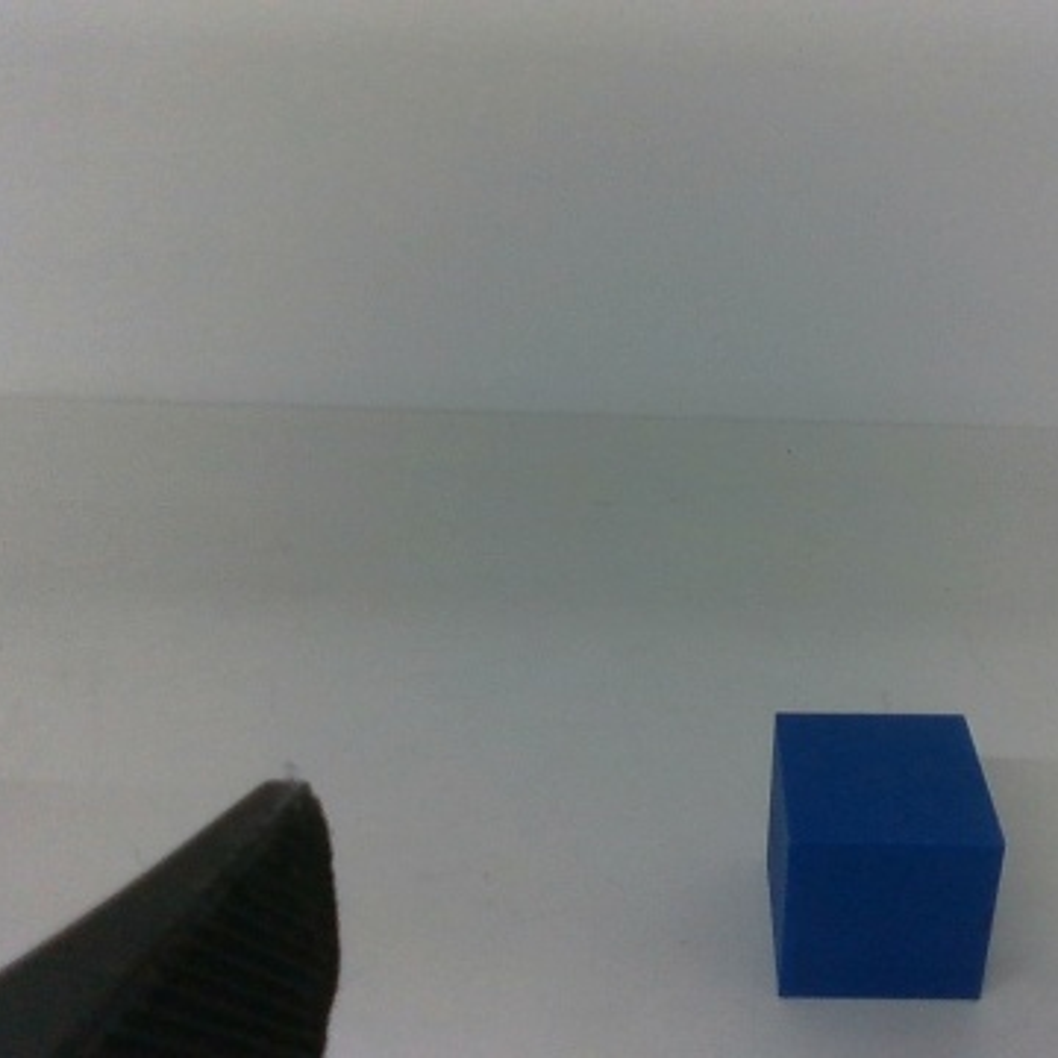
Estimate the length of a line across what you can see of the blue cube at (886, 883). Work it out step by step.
True size ~ 6.8 cm
Opposite edges: (886, 715), (886, 997)
Size in the image = 997 - 715 = 282 px
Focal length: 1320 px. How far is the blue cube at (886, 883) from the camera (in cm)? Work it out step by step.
Depth = focal length * true size / size in the image = 1320 * 6.8 / 282 = 31.8 cm
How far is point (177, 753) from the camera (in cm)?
41.1
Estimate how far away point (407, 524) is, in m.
0.548
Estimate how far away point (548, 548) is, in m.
0.532
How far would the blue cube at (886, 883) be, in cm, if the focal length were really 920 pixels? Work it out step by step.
Depth = focal length * true size / size in the image = 920 * 6.8 / 282 = 22.2 cm
